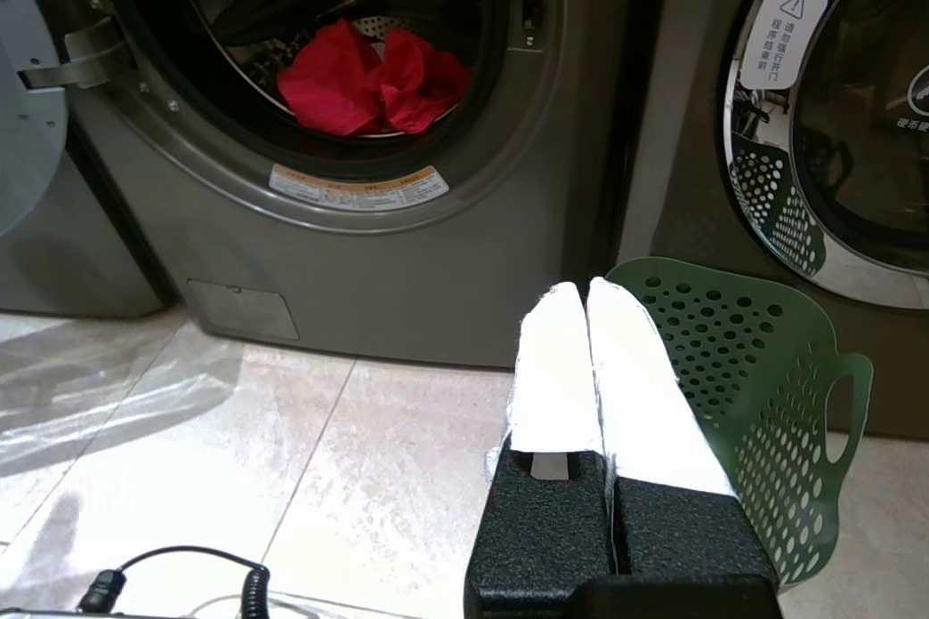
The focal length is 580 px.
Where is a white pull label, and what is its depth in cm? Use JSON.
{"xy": [786, 38], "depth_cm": 51.6}
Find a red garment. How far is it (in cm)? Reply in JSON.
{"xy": [335, 108], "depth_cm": 78.7}
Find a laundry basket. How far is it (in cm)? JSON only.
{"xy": [746, 330], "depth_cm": 76.9}
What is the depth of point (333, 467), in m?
0.871
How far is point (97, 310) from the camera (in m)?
1.020
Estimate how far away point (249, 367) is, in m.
0.987
